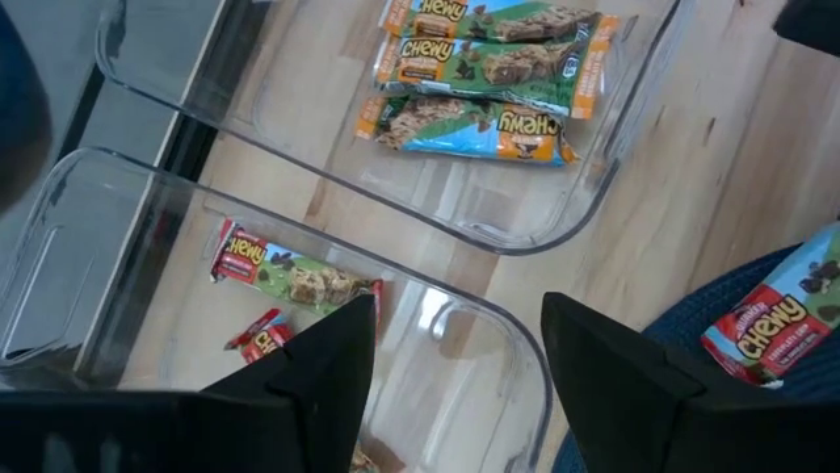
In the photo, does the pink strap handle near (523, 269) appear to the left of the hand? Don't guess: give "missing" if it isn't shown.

missing

